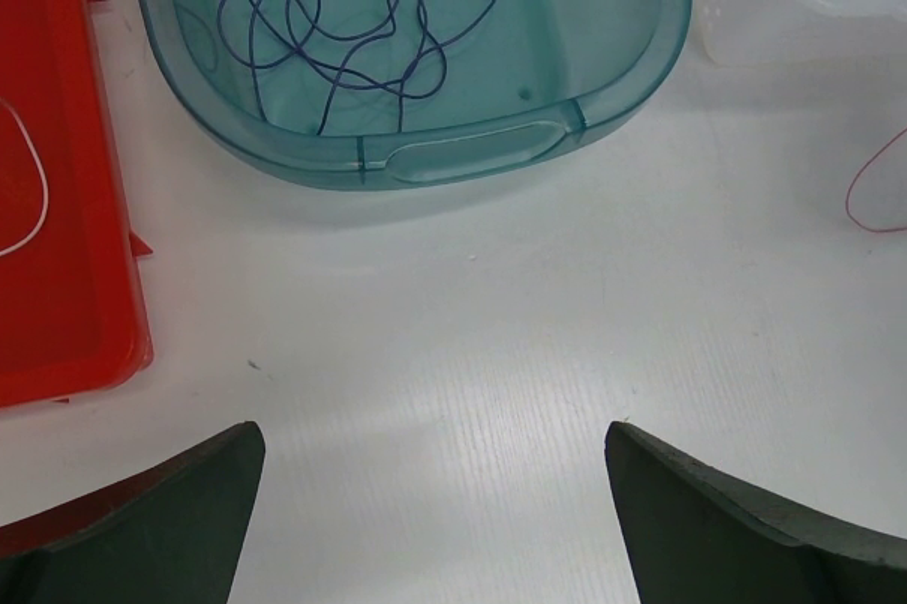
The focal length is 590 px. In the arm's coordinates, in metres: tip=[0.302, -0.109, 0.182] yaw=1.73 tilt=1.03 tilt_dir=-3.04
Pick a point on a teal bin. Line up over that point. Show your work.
Teal bin: pixel (546, 75)
Going straight down, the gripper lands at: (402, 444)
Offset right in the image ≈ 0.084 m
Offset up in the image ≈ 0.222 m
Image right, in the arm's axes = (cos(yaw), sin(yaw)) = (cos(1.73), sin(1.73)) = (-0.159, 0.987)
Image up, in the arm's axes = (-sin(yaw), cos(yaw)) = (-0.987, -0.159)
Move = offset right × image right + offset up × image up = 0.084 × (-0.159, 0.987) + 0.222 × (-0.987, -0.159) = (-0.232, 0.048) m
New position = tip + move = (0.302, -0.109) + (-0.232, 0.048) = (0.070, -0.061) m
Distance to move = √((-0.232)² + 0.048²) = 0.237 m
Already lined up (within 0.02 m)? 0.237 ≥ 0.02, so no
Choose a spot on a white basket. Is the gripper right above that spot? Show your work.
White basket: pixel (742, 30)
Going straight down, the gripper lands at: (402, 444)
Offset right in the image ≈ 0.186 m
Offset up in the image ≈ 0.228 m
Image right, in the arm's axes = (cos(yaw), sin(yaw)) = (cos(1.73), sin(1.73)) = (-0.159, 0.987)
Image up, in the arm's axes = (-sin(yaw), cos(yaw)) = (-0.987, -0.159)
Move = offset right × image right + offset up × image up = 0.186 × (-0.159, 0.987) + 0.228 × (-0.987, -0.159) = (-0.255, 0.147) m
New position = tip + move = (0.302, -0.109) + (-0.255, 0.147) = (0.047, 0.038) m
Distance to move = √((-0.255)² + 0.147²) = 0.294 m
Lined up (within 0.02 m)? 0.294 ≥ 0.02, so no
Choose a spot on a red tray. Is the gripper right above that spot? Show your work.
Red tray: pixel (50, 310)
Going straight down, the gripper lands at: (402, 444)
Offset right in the image ≈ -0.182 m
Offset up in the image ≈ 0.067 m
Image right, in the arm's axes = (cos(yaw), sin(yaw)) = (cos(1.73), sin(1.73)) = (-0.159, 0.987)
Image up, in the arm's axes = (-sin(yaw), cos(yaw)) = (-0.987, -0.159)
Move = offset right × image right + offset up × image up = -0.182 × (-0.159, 0.987) + 0.067 × (-0.987, -0.159) = (-0.037, -0.190) m
New position = tip + move = (0.302, -0.109) + (-0.037, -0.190) = (0.265, -0.299) m
Distance to move = √((-0.037)² + (-0.190)²) = 0.194 m
Lined up (within 0.02 m)? 0.194 ≥ 0.02, so no
